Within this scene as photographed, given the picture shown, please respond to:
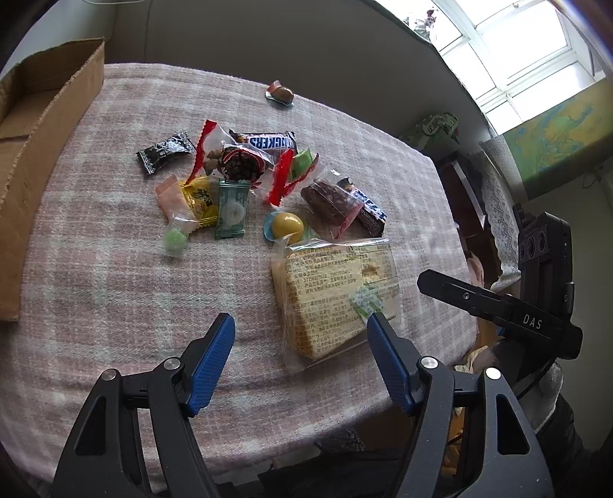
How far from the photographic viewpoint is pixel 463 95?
1.954 feet

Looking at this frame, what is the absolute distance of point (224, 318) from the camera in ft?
0.355

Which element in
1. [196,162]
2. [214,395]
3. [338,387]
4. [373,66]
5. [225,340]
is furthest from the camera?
[373,66]

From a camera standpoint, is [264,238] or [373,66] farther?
[373,66]

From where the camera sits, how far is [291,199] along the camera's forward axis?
0.733 ft

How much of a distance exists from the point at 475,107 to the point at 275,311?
1101mm

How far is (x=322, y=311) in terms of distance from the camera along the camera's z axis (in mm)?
166

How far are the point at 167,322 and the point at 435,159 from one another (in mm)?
1098

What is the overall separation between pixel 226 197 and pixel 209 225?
2.5cm

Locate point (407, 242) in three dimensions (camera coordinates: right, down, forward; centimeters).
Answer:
(14.4, -1.6, 30.1)

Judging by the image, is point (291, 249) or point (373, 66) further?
point (373, 66)

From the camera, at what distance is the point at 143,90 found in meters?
0.164

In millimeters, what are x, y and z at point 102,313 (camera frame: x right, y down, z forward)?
(-135, 40, 113)

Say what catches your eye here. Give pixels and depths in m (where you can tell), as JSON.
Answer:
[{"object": "bagged sandwich bread", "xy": [337, 295], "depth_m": 0.176}, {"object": "pink checked tablecloth", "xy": [115, 276], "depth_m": 0.124}, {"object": "open cardboard box", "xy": [35, 153]}, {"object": "yellow ball candy", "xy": [286, 224], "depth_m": 0.193}, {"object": "lone brown sweet", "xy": [282, 92], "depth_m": 0.246}]

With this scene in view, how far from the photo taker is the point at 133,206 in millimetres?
145

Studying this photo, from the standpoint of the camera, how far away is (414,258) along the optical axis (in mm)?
299

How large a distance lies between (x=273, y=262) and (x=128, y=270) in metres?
0.112

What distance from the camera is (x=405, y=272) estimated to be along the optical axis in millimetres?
278
